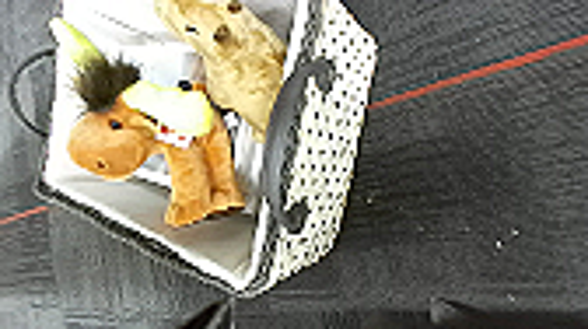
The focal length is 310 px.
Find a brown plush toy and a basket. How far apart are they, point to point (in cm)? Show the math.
Brown plush toy: pixel (239, 47), depth ≈ 26.6 cm
Basket: pixel (243, 250), depth ≈ 32.4 cm
Gap in the image plane ≈ 19.3 cm
Depth gap = 32.4 − 26.6 = 5.8 cm
Total distance = √(gap in the image plane² + depth gap²) = √(19.3² + 5.8²) = 20.2 cm
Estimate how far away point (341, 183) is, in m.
0.368
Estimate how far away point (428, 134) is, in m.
0.351
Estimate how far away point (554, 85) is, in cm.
29.5
